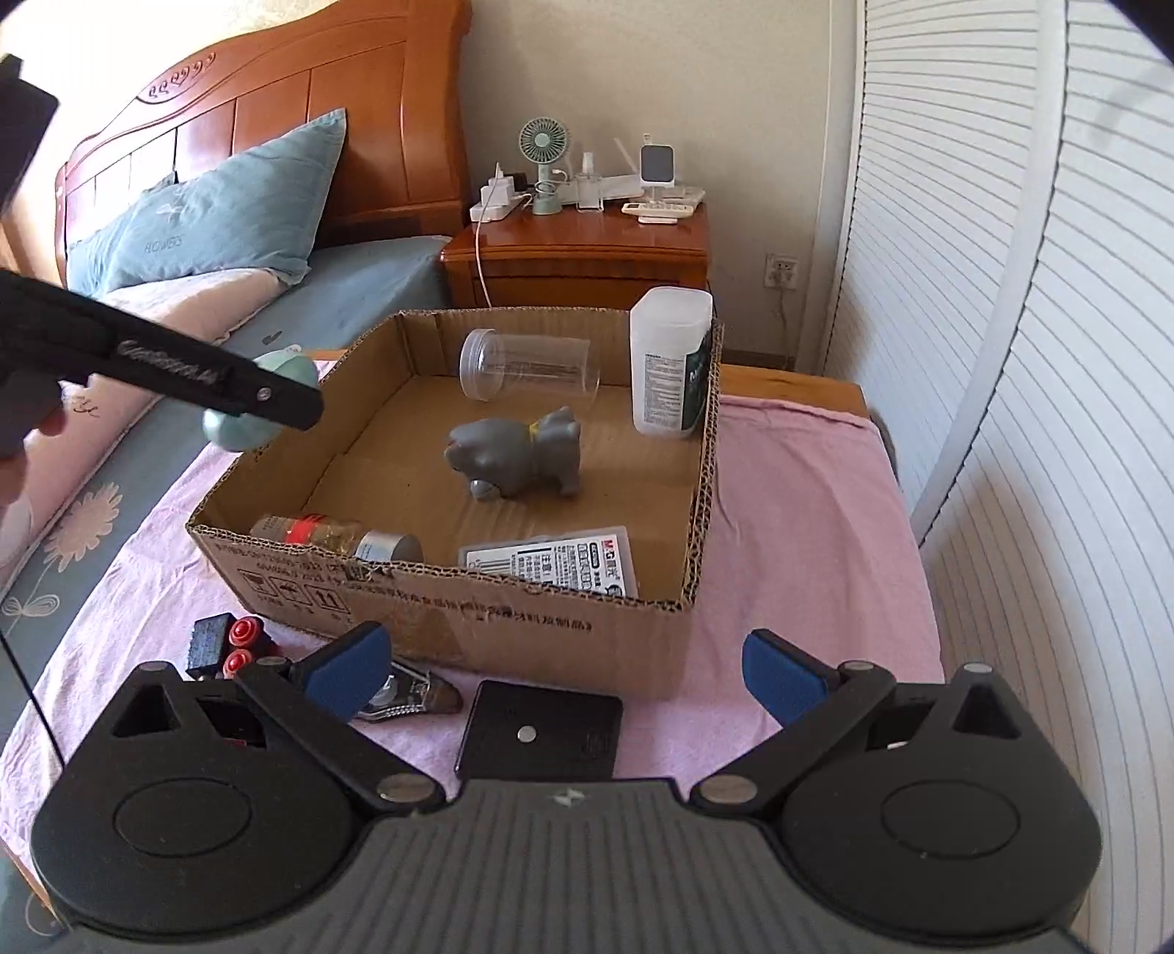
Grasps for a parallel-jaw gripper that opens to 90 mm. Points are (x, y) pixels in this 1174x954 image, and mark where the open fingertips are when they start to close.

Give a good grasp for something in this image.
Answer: [[447, 478], [591, 462]]

